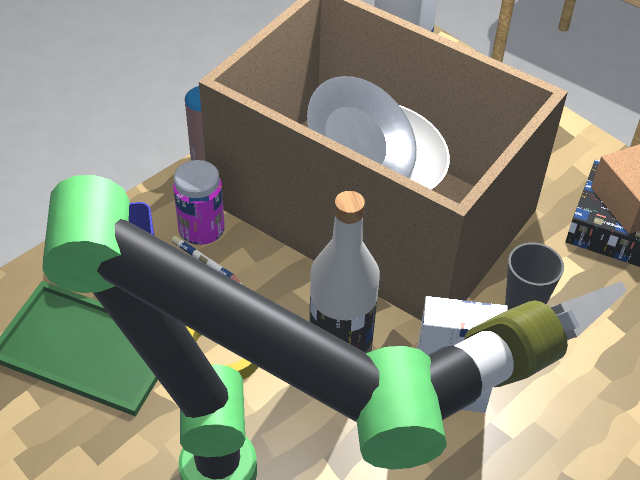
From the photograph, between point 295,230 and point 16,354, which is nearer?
point 16,354

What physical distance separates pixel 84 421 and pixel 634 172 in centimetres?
76.4

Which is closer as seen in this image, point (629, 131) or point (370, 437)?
point (370, 437)

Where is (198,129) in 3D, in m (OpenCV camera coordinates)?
(-0.166, -0.151, 1.399)

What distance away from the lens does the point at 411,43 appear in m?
1.367

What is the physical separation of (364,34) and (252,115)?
248 mm

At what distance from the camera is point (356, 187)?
122.0 cm

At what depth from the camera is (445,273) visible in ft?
4.012

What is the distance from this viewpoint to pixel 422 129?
1393 mm

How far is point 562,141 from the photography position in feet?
5.048

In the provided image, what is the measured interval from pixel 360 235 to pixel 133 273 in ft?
1.049

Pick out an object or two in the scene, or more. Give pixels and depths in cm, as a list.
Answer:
- jar [199, 202]: 132.0 cm
- tray [76, 349]: 127.1 cm

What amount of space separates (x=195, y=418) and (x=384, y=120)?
541 millimetres

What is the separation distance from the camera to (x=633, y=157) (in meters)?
1.359

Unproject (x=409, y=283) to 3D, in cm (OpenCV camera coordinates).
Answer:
(11.2, 5.4, 127.9)

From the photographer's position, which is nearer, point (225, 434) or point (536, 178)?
point (225, 434)

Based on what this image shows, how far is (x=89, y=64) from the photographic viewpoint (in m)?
2.595

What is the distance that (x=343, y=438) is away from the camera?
1201mm
